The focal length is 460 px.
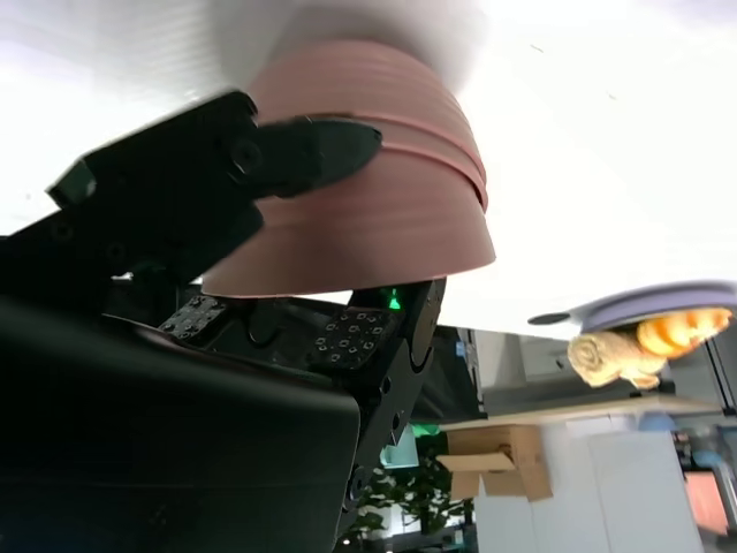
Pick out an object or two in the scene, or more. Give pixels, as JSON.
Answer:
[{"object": "nested pink bowls", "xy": [380, 202]}]

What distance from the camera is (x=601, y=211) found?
349mm

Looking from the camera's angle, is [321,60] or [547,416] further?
[547,416]

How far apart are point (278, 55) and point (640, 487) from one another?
2.001 m

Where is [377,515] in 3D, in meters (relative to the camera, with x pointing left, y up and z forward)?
(-0.049, -2.061, 3.931)

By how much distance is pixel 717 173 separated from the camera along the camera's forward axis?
30.9cm

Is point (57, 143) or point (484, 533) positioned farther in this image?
point (484, 533)

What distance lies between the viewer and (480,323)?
0.632 meters

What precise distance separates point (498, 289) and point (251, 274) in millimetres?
427

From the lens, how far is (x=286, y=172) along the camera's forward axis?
3.60 inches

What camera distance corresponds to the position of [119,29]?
172mm

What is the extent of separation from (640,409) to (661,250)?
1.421 metres

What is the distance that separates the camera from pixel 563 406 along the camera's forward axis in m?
1.633

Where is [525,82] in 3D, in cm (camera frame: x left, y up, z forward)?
(-7.4, 9.4, 21.7)

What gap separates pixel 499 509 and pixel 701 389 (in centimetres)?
101.3

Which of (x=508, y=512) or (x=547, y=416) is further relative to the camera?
(x=508, y=512)

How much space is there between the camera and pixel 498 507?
2096mm

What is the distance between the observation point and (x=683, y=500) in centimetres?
157.2
